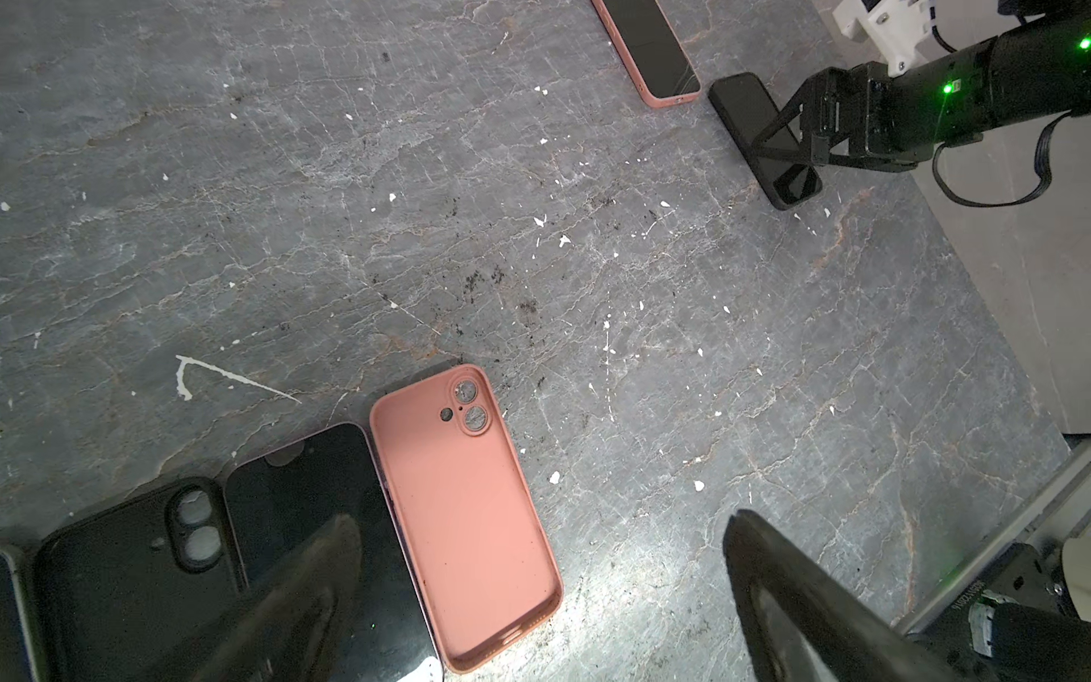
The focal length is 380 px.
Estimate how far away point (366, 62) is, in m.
0.30
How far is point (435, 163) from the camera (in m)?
0.30
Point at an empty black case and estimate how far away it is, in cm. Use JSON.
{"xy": [136, 579], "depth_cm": 18.4}
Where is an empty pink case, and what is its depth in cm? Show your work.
Position in the image: (467, 508)
Opposite edges: (402, 539), (531, 496)
Span in pixels = √((531 - 402)² + (539 - 496)²) = 136 px
Real span ≈ 7.8 cm
Depth = focal length · real span / span in pixels = 380 · 7.8 / 136 = 21.8 cm
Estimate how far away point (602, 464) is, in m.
0.27
